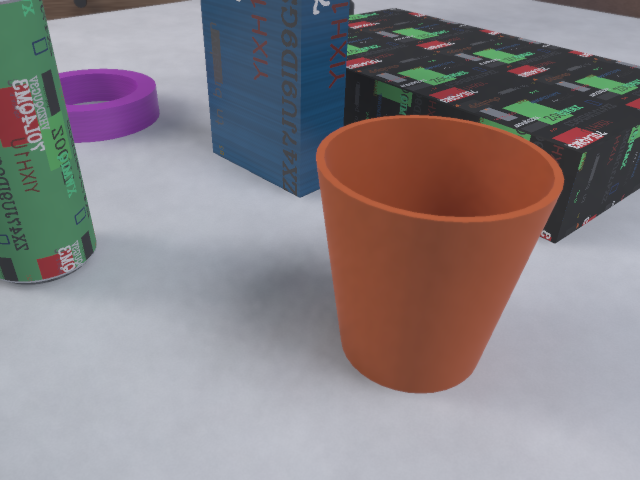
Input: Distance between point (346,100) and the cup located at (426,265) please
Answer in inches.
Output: about 10.1 in
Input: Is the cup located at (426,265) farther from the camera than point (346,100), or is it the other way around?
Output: point (346,100)
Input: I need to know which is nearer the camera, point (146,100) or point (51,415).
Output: point (51,415)
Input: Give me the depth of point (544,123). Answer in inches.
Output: about 12.7 in
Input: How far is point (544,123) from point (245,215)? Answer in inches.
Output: about 7.1 in
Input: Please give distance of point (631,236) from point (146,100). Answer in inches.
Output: about 13.8 in
